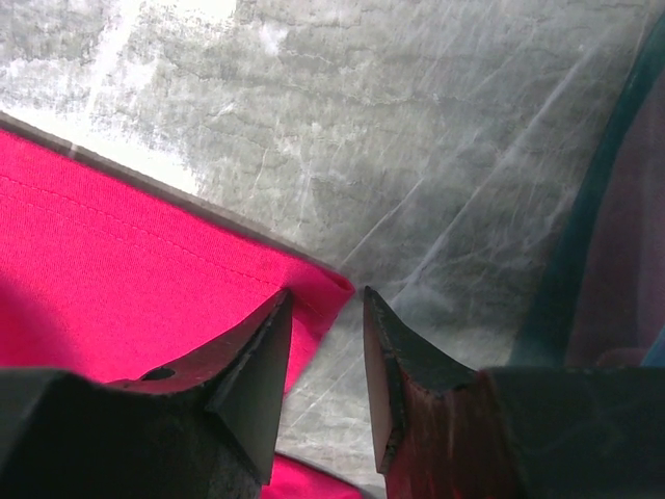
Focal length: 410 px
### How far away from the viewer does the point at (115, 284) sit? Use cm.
Maybe 14.8 centimetres.

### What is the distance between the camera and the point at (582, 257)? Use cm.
It's about 14.3 centimetres away.

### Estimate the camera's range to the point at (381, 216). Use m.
About 0.137 metres from the camera.

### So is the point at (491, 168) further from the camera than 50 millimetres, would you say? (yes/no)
yes

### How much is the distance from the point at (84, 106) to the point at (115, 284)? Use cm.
About 6.2 centimetres.

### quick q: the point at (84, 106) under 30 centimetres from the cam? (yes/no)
yes

